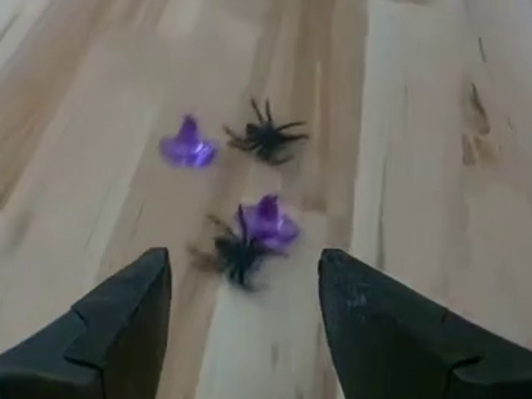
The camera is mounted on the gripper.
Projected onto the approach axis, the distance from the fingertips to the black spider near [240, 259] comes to 6.0 centimetres.
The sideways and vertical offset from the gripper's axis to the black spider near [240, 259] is 0.2 centimetres to the right and 2.9 centimetres down.
